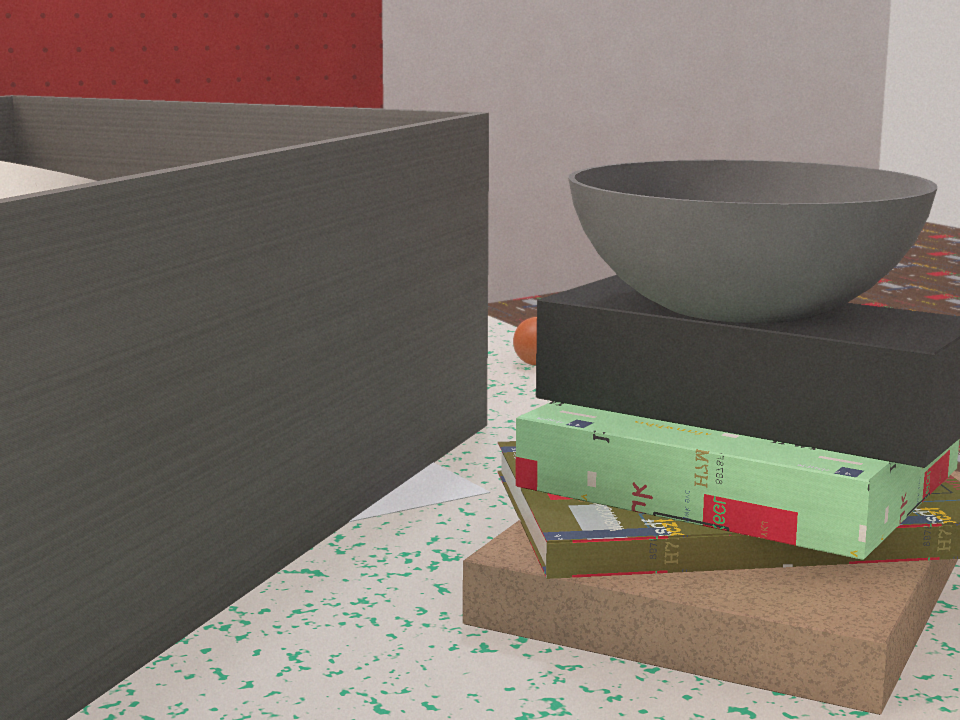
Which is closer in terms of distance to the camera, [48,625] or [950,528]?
[48,625]

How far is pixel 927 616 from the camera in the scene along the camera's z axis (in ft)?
2.315

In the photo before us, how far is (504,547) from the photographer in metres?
0.710

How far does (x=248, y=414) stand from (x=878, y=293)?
4.368 meters

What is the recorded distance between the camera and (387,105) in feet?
13.984

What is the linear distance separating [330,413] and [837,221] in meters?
0.305

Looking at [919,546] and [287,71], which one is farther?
[287,71]

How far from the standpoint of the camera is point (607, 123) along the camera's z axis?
15.848ft

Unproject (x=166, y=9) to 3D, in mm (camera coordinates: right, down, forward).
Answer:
(-312, -349, 1443)

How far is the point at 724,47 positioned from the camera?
5114mm

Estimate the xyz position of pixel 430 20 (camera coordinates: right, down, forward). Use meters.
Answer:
(-0.147, -1.007, 4.300)

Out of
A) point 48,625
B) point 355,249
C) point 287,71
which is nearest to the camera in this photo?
point 48,625

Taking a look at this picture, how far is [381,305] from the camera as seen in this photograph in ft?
2.793

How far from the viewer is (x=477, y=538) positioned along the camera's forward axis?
81.5 cm

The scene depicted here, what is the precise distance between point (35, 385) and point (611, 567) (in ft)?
0.894

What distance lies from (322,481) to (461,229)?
8.90 inches

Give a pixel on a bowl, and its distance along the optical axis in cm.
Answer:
(750, 240), 64.4 cm

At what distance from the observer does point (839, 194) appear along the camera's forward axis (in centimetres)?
78.1
